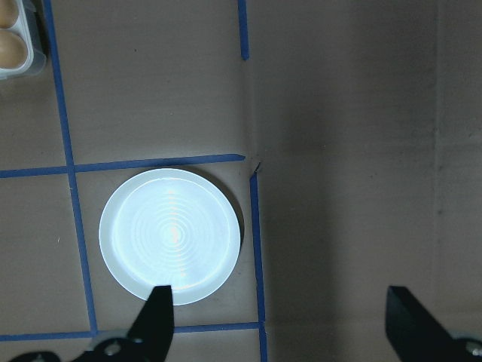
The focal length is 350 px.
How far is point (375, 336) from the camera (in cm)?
48.1
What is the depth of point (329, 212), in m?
0.454
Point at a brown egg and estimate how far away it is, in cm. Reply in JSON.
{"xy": [13, 50], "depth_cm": 39.1}
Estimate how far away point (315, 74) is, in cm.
42.7
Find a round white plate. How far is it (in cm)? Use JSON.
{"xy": [169, 226], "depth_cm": 45.7}
